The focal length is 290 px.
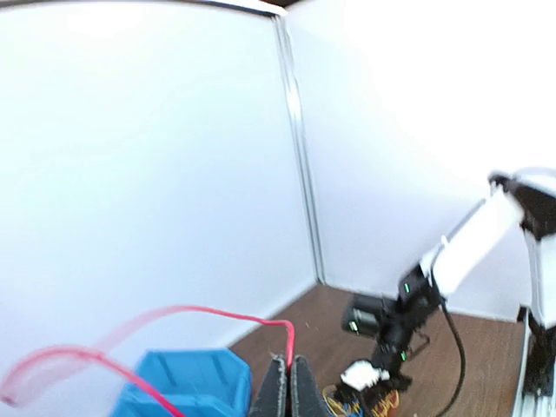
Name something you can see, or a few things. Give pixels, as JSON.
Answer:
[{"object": "red cable", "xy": [217, 313]}]

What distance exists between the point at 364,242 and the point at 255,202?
36.6cm

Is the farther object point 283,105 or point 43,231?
point 283,105

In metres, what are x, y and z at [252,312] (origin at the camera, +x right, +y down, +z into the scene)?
(-0.101, 0.289, 0.859)

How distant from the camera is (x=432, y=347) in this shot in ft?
1.950

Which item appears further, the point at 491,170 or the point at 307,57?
the point at 307,57

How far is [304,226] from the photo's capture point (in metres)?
1.015

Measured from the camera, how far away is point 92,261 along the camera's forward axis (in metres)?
0.525

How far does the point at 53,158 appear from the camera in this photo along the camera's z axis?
0.452 metres

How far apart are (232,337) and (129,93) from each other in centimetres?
70.6

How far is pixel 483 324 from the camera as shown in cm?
60.9

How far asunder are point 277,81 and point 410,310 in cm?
78.6

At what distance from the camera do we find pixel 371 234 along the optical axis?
34.83 inches

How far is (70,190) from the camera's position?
486mm

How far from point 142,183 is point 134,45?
33.3 cm

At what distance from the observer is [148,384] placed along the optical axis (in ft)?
1.743

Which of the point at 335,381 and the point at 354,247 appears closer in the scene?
the point at 335,381

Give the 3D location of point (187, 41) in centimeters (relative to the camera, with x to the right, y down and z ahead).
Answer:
(-25.6, -45.8, 63.8)
